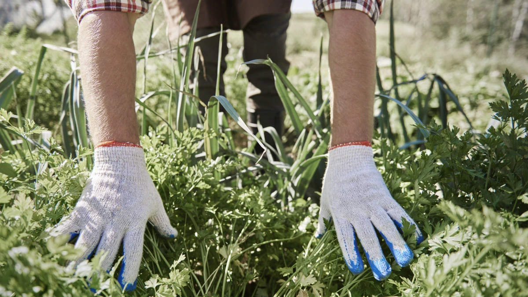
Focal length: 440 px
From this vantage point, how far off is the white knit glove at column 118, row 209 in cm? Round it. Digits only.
70
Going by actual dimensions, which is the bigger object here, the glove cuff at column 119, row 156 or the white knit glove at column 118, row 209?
white knit glove
